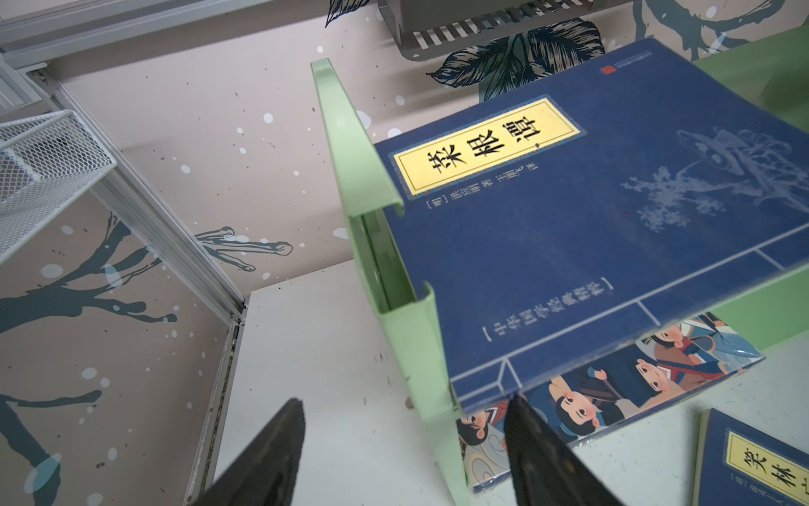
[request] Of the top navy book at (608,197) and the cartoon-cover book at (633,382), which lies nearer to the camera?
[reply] The top navy book
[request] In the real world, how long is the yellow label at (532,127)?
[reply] 9.4 centimeters
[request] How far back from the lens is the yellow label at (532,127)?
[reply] 15.2 centimeters
